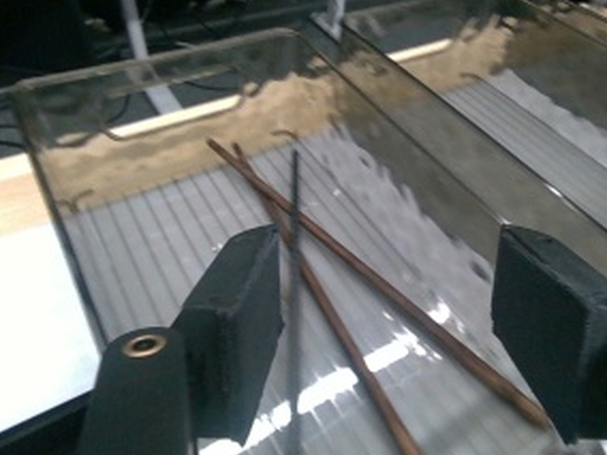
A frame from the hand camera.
[INFO] depth to the chopsticks at (381,285): 25 centimetres.
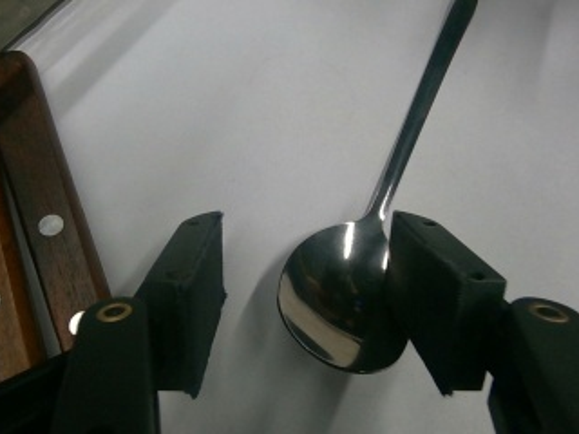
[INFO] depth to the spoon at (344,292): 10 centimetres.
